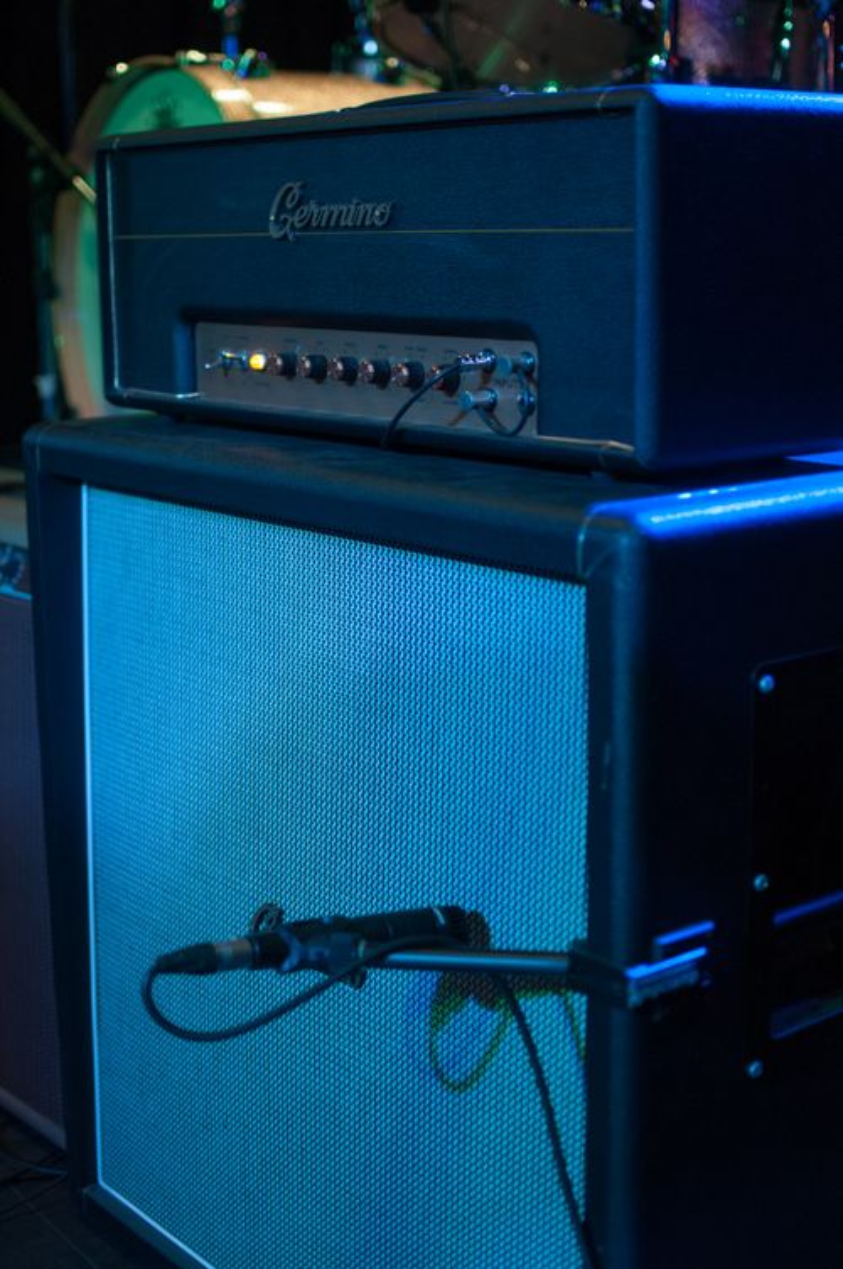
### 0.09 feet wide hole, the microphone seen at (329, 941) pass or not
No.

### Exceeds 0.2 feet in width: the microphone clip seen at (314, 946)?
No.

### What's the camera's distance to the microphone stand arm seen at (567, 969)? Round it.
Estimated at 6 feet.

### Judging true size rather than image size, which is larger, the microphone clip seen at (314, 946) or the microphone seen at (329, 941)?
It'd be the microphone.

